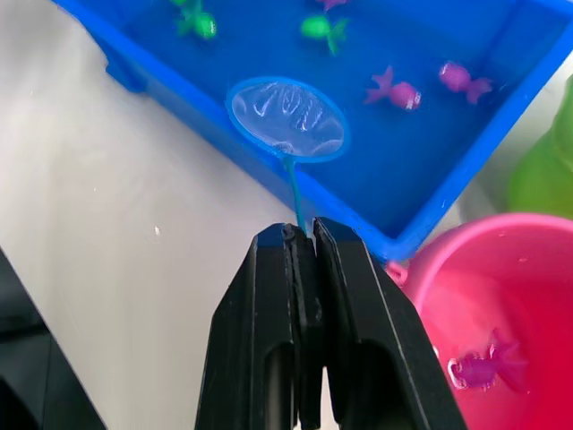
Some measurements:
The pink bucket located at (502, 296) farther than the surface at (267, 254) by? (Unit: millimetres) I'd say 133 mm.
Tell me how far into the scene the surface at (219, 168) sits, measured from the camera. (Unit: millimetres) The camera is 271 mm from the surface at (219, 168).
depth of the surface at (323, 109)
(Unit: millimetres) Roughly 200 mm.
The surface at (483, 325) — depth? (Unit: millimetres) Around 201 mm.
